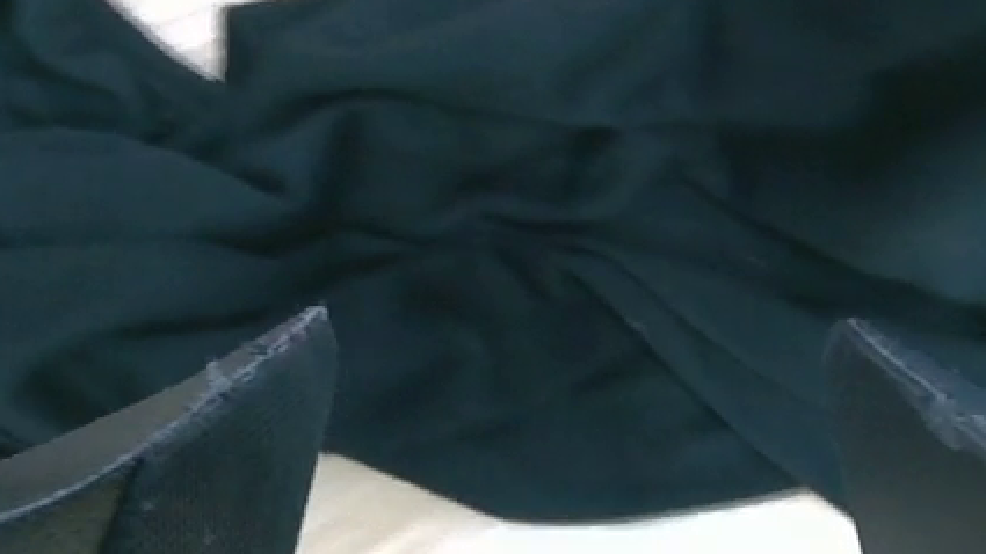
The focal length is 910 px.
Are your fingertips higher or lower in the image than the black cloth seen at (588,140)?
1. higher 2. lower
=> 2.
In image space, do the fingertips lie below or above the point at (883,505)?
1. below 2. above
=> 2.
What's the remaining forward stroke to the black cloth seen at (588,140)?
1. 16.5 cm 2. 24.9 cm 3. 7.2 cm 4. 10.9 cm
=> 4.
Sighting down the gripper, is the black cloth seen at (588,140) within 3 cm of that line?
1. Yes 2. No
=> 2.
